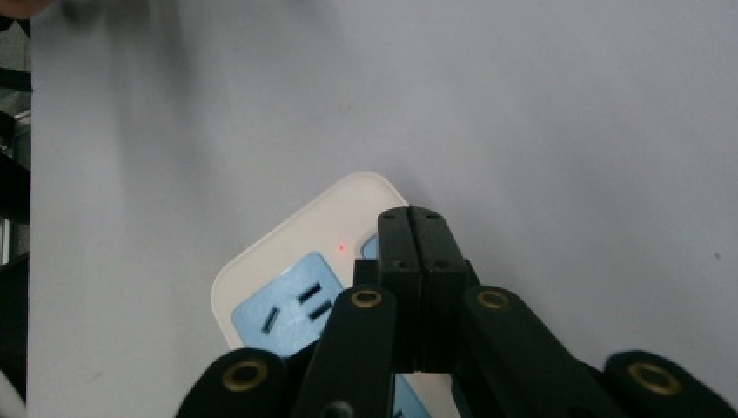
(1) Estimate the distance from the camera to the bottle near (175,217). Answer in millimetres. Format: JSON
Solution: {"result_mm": null}
(2) At which pixel can you see the strip, and how far away, in millimetres? Format: JSON
Solution: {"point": [298, 253], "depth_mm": 121}
(3) From pixel (23,185), how far is the small red light near (342,246)? Answer in millimetres. Format: JSON
Solution: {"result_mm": 438}
(4) depth from camera for pixel (523,237)
Answer in millimetres. Format: JSON
Solution: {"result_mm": 138}
